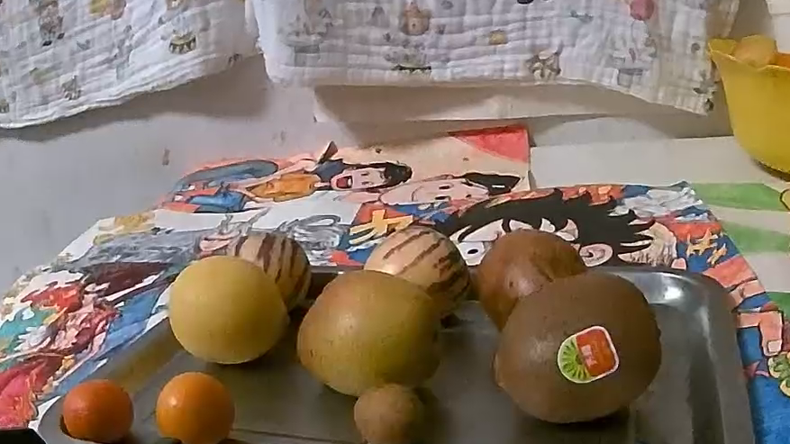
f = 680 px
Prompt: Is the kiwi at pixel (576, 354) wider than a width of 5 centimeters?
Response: Yes.

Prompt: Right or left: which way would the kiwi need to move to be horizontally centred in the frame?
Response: left

